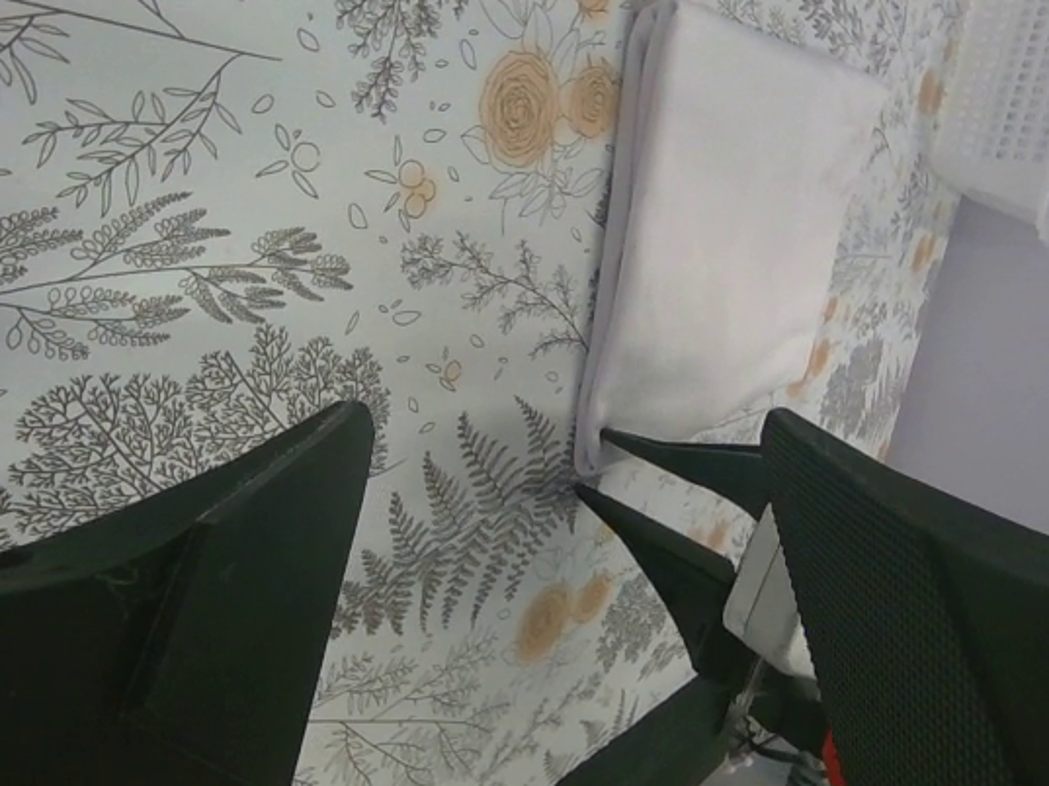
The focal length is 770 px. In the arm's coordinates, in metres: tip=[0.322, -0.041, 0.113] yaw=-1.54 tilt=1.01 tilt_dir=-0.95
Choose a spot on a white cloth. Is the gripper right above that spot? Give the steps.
White cloth: pixel (745, 128)
Where the gripper would land: (268, 310)
Gap right in the image ~ 0.234 m
Gap up in the image ~ 0.025 m
Image right, in the arm's axes = (cos(yaw), sin(yaw)) = (cos(-1.54), sin(-1.54)) = (0.031, -1.000)
Image up, in the arm's axes = (-sin(yaw), cos(yaw)) = (1.000, 0.031)
Move = gap right * image right + gap up * image up = 0.234 * (0.031, -1.000) + 0.025 * (1.000, 0.031) = (0.032, -0.233) m
New position = tip + move = (0.322, -0.041) + (0.032, -0.233) = (0.354, -0.274) m
Distance to move = sqrt(0.032**2 + (-0.233)**2) = 0.235 m
Lined up (within 0.02 m)? 0.235 >= 0.02, so no
